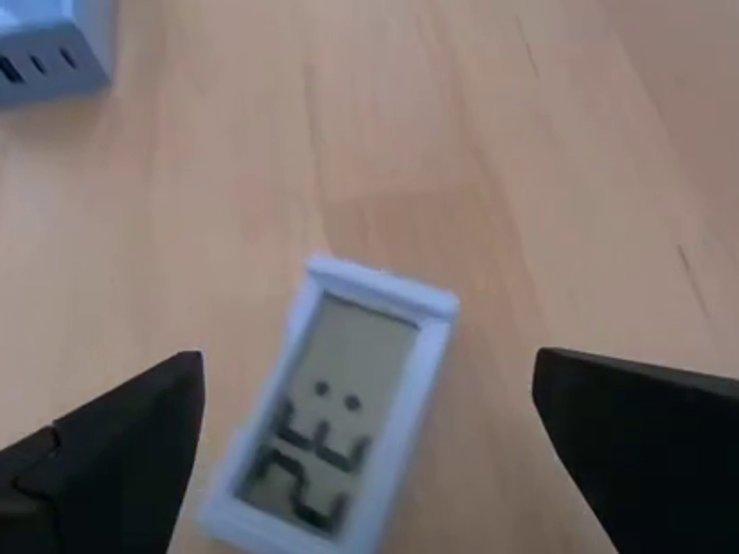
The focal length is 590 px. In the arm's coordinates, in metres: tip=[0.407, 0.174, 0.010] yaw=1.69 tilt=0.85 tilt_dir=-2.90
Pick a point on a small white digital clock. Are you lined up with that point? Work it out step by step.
Small white digital clock: at (324, 427)
Where the gripper would land, going straight down: (382, 395)
Offset right in the image ≈ -0.012 m
Offset up in the image ≈ -0.007 m
Image right, in the arm's axes = (cos(yaw), sin(yaw)) = (cos(1.69), sin(1.69)) = (-0.119, 0.993)
Image up, in the arm's axes = (-sin(yaw), cos(yaw)) = (-0.993, -0.119)
Move = offset right × image right + offset up × image up = -0.012 × (-0.119, 0.993) + (-0.007) × (-0.993, -0.119) = (0.008, -0.011) m
New position = tip + move = (0.407, 0.174) + (0.008, -0.011) = (0.415, 0.163) m
Distance to move = √(0.008² + (-0.011)²) = 0.014 m
Lined up (within 0.02 m)? 0.014 < 0.02, so yes
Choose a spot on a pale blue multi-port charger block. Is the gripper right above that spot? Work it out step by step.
Pale blue multi-port charger block: at (20, 29)
Where the gripper would land, going straight down: (382, 395)
Offset right in the image ≈ -0.095 m
Offset up in the image ≈ 0.103 m
Image right, in the arm's axes = (cos(yaw), sin(yaw)) = (cos(1.69), sin(1.69)) = (-0.119, 0.993)
Image up, in the arm's axes = (-sin(yaw), cos(yaw)) = (-0.993, -0.119)
Move = offset right × image right + offset up × image up = -0.095 × (-0.119, 0.993) + 0.103 × (-0.993, -0.119) = (-0.091, -0.107) m
New position = tip + move = (0.407, 0.174) + (-0.091, -0.107) = (0.316, 0.067) m
Distance to move = √((-0.091)² + (-0.107)²) = 0.140 m
Lined up (within 0.02 m)? 0.140 ≥ 0.02, so no
